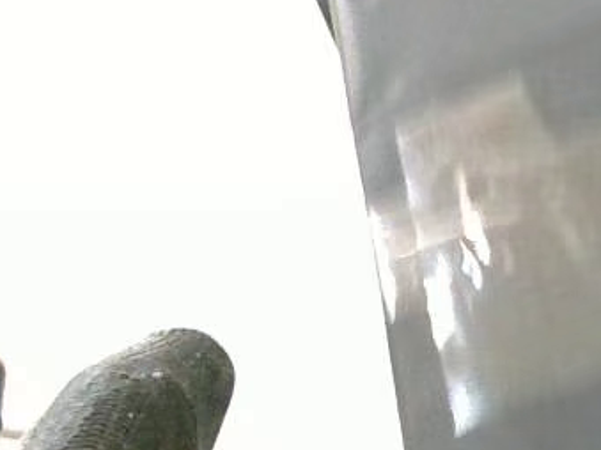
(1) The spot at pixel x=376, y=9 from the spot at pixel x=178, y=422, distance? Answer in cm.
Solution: 34.8 cm
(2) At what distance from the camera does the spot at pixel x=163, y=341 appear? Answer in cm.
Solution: 9.6 cm
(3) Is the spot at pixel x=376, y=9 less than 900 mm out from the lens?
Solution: yep
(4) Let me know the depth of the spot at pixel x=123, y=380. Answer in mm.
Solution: 79 mm
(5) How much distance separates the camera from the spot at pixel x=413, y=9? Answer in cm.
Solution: 38.0 cm
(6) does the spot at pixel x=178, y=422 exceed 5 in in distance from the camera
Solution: nope
